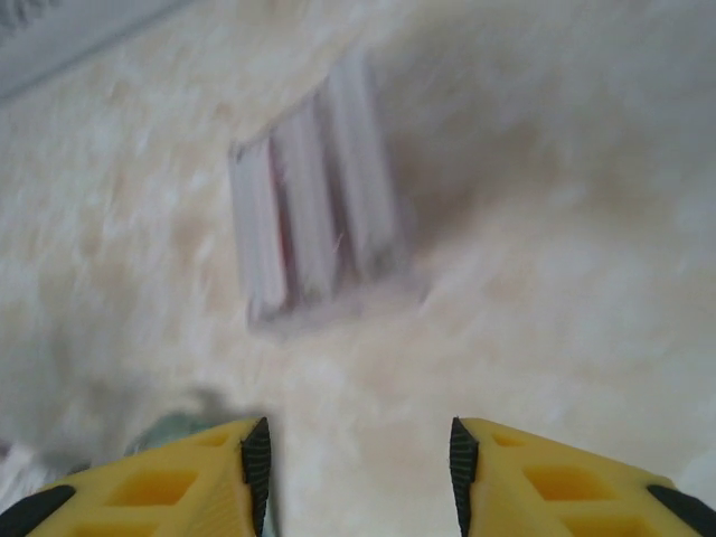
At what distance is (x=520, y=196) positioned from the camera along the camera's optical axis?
0.696 ft

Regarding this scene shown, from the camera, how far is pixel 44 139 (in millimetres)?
479

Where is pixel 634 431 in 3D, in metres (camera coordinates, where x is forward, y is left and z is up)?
(0.175, -0.111, -0.063)

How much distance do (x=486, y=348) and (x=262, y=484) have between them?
142 mm

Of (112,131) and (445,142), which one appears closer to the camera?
(445,142)

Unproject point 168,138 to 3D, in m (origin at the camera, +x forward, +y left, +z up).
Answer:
(0.363, 0.158, 0.112)

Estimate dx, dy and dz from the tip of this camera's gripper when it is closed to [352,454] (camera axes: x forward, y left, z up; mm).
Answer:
(141, 3, -62)

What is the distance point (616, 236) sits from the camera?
0.620 ft

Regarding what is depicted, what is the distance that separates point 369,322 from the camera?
0.242 metres

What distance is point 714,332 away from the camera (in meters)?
0.167

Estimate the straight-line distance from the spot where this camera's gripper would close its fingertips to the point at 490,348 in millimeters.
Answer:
130

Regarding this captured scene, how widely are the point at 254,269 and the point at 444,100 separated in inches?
5.42

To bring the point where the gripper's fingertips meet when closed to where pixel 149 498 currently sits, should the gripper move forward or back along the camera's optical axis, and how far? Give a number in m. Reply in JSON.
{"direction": "back", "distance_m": 0.022}

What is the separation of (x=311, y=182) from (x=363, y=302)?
0.080 m

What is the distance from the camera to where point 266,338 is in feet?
0.908

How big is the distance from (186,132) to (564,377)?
32.1cm

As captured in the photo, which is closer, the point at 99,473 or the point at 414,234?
the point at 99,473

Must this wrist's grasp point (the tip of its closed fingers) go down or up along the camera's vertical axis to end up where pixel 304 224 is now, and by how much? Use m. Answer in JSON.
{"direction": "up", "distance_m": 0.057}

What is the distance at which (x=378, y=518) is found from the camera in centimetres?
22.2

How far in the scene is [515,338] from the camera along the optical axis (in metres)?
0.203

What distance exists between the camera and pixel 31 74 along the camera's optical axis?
1.725 ft

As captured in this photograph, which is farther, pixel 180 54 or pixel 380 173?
pixel 180 54

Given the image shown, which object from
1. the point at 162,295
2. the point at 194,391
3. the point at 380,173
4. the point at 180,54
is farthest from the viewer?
the point at 180,54

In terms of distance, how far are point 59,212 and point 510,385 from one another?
0.452m

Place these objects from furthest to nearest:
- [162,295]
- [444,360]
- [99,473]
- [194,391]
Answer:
[162,295] > [194,391] > [444,360] > [99,473]

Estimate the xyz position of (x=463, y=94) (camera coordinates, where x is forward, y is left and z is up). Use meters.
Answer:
(0.236, -0.057, 0.096)

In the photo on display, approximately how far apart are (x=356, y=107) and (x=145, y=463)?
0.141m
